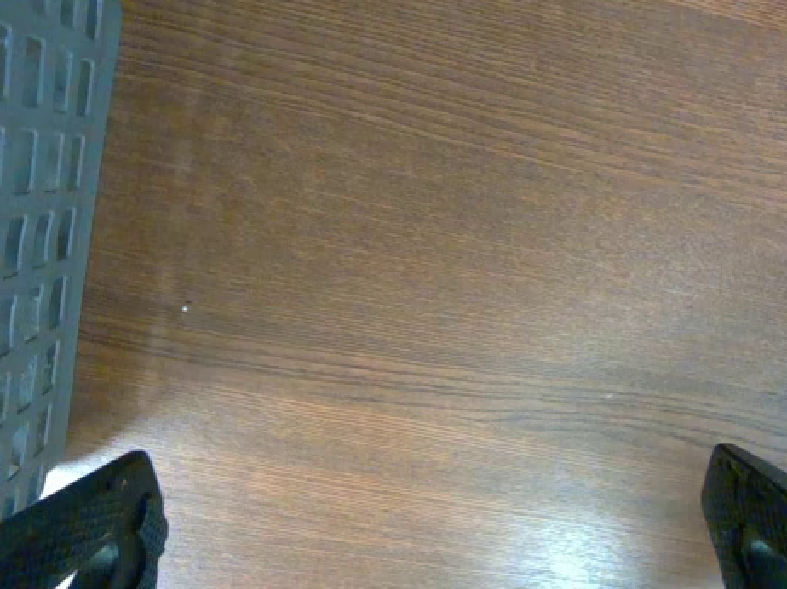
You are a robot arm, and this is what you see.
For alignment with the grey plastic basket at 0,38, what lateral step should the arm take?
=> 16.7 cm left.
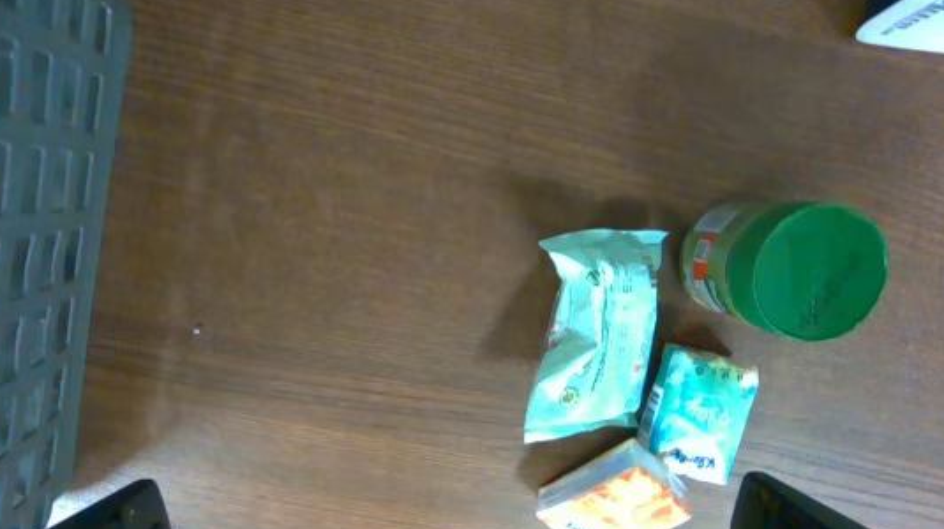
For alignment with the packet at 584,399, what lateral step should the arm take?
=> 7.2 cm right.
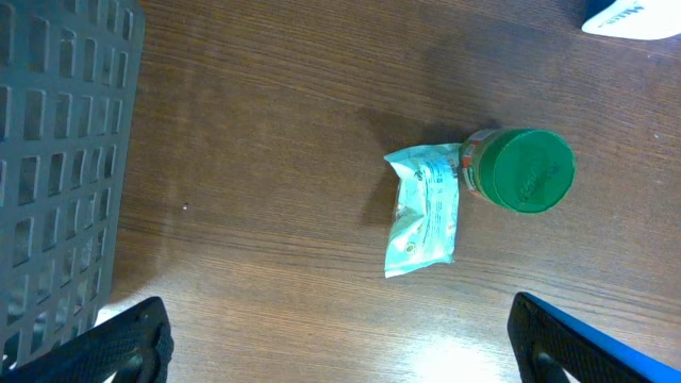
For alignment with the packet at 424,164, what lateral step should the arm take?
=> 7.1 cm right.
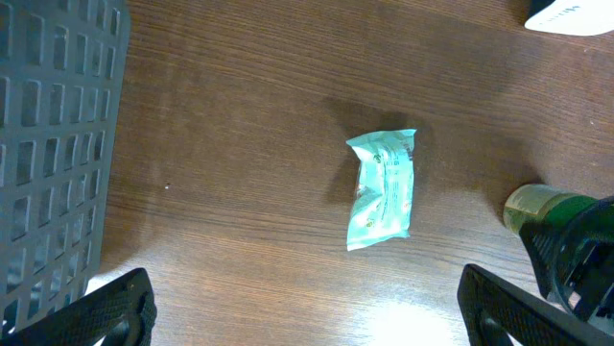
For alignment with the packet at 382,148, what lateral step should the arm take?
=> 7.1 cm right.
